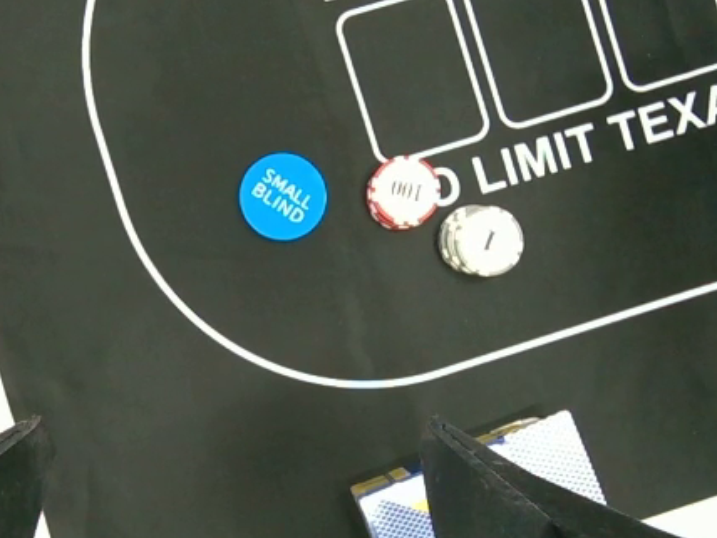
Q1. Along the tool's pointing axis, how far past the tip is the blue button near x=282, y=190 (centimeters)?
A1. 23.6 centimeters

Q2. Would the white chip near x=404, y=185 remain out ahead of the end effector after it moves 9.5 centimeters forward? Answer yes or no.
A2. Yes

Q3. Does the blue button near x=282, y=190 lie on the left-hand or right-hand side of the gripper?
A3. Right

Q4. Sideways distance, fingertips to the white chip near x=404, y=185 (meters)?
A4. 0.088 meters to the right

